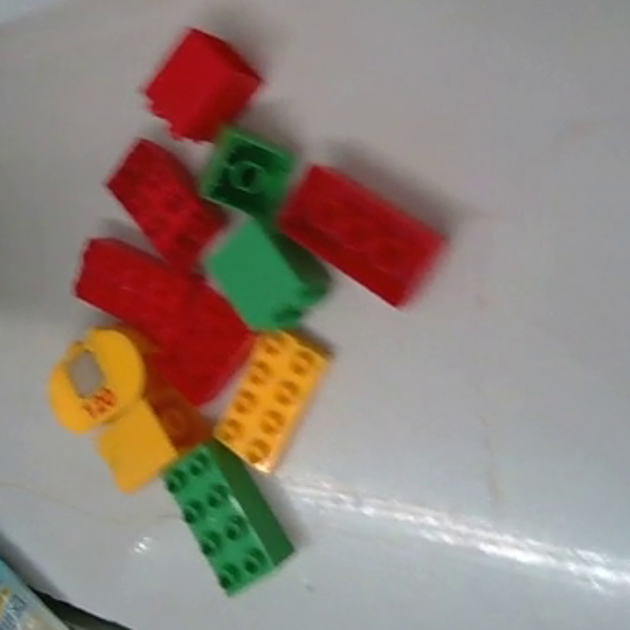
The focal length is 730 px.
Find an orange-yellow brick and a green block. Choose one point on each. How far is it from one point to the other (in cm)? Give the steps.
Orange-yellow brick: pixel (284, 367), depth: about 32.2 cm
Green block: pixel (243, 543), depth: about 32.2 cm
Offset across the image: about 8.0 cm
Depth offset = 32.2 - 32.2 = 0.0 cm
Straight-line distance = sqrt(offset across the image^2 + depth offset^2) = sqrt(8.0^2 + 0.0^2) = 8.0 cm
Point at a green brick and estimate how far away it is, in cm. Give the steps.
Position in the image: (247, 173)
Edges: (233, 208), (264, 139)
Apparent span = sqrt((264 - 233)^2 + (208 - 139)^2) = 76 px
True span: about 3.4 cm
Distance = focal length * true span / apparent span = 730 * 3.4 / 76 = 32.7 cm
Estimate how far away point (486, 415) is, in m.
0.292
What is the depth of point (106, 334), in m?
0.342
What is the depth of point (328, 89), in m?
0.323
